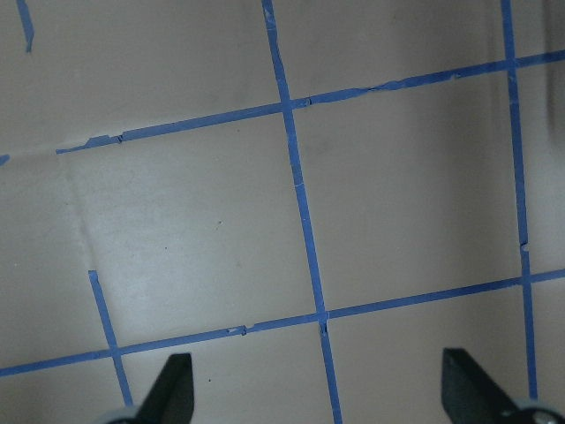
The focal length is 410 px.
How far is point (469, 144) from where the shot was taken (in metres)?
0.439

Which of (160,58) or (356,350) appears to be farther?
(356,350)

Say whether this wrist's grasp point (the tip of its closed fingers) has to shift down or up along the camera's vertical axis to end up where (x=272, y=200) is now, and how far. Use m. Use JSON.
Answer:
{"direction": "up", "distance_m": 0.071}

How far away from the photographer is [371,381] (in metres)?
0.492

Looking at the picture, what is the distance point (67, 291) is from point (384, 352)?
1.221 feet

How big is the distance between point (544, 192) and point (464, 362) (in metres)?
0.398

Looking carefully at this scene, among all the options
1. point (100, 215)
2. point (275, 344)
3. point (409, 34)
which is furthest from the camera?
point (275, 344)

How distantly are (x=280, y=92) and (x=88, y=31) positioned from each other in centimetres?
20.2

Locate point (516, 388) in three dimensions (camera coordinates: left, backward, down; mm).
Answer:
(-282, -496, 214)

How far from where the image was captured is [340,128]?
1.424 ft

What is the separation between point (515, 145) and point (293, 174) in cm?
24.0

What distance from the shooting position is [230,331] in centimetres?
47.7

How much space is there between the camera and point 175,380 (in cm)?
12.5

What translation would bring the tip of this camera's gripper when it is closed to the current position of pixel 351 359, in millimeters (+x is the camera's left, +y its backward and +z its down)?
(-68, -326, 117)

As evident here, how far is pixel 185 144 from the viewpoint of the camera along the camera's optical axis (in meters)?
0.435

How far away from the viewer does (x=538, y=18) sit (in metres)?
0.415

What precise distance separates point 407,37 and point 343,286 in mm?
274

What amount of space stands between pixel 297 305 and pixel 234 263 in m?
0.087

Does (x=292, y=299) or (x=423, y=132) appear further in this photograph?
(x=292, y=299)

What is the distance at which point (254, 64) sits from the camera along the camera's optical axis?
1.380 ft

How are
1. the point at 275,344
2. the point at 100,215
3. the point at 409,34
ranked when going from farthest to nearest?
1. the point at 275,344
2. the point at 100,215
3. the point at 409,34

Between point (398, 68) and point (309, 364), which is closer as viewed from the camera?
point (398, 68)

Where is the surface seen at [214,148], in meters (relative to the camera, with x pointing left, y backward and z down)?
(0.074, -0.437, -0.067)

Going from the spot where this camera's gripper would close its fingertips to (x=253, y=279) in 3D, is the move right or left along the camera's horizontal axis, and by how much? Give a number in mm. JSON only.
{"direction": "left", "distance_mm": 46}

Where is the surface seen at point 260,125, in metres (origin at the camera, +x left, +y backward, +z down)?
(0.025, -0.433, -0.091)

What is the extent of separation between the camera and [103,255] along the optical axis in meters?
0.457

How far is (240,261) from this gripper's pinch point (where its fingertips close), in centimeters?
30.7
